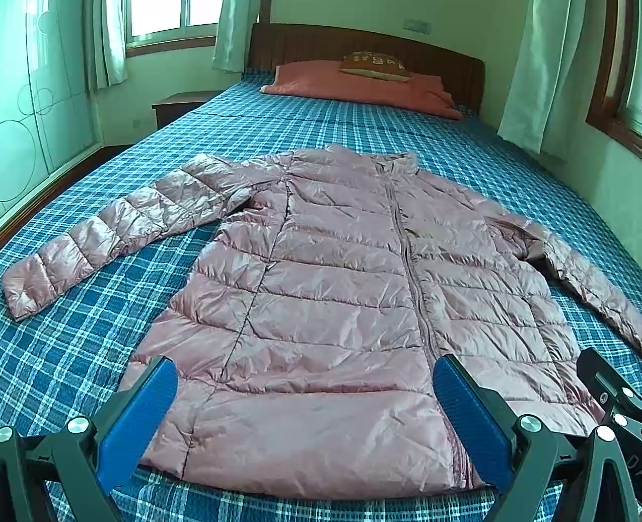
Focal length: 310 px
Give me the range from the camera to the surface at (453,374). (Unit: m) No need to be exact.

0.09 meters

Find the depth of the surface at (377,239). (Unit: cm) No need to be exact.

41 centimeters

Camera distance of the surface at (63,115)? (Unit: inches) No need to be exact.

54 inches

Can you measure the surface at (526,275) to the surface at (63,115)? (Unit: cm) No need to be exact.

244 centimeters

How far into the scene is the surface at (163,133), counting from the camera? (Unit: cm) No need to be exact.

76 centimeters

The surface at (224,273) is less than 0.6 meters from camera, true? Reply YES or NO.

YES

